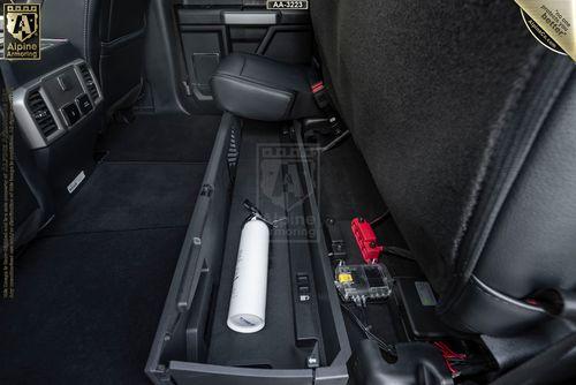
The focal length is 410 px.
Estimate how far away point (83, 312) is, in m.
1.233
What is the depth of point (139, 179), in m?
1.792
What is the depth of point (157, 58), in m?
2.104
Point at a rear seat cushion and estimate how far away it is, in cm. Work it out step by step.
Position in the image: (264, 88)
Edge pixels: (212, 77), (313, 98)
Size in the image = √((313 − 212)² + (98 − 77)²) = 103 px
Actual size ≈ 40.8 cm
Distance from the camera = focal length × actual size ÷ size in the image = 410 × 40.8 ÷ 103 = 162.4 cm
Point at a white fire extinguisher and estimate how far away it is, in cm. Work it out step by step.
Position in the image: (250, 274)
Edge pixels: (244, 332), (257, 209)
Size in the image = √((257 − 244)² + (332 − 209)²) = 124 px
Actual size ≈ 32.7 cm
Distance from the camera = focal length × actual size ÷ size in the image = 410 × 32.7 ÷ 124 = 108.1 cm
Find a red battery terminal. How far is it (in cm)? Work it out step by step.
Position in the image: (366, 240)
Edge pixels: (356, 218), (376, 261)
Size in the image = √((376 − 356)² + (261 − 218)²) = 47 px
Actual size ≈ 13.1 cm
Distance from the camera = focal length × actual size ÷ size in the image = 410 × 13.1 ÷ 47 = 114.3 cm
